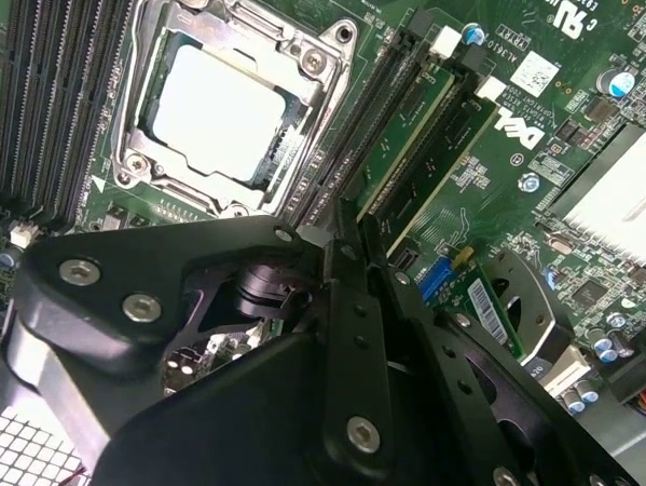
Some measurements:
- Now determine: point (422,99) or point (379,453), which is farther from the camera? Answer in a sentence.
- For point (422,99) versus point (379,453), the deeper object is point (422,99).
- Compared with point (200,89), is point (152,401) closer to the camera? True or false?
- true
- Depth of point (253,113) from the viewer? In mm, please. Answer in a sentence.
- Point (253,113) sits 160 millimeters from the camera.
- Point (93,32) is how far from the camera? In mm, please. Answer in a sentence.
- The distance between the lens and point (93,32) is 154 millimeters.
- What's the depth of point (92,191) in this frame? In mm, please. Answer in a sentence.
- The camera depth at point (92,191) is 188 millimeters.
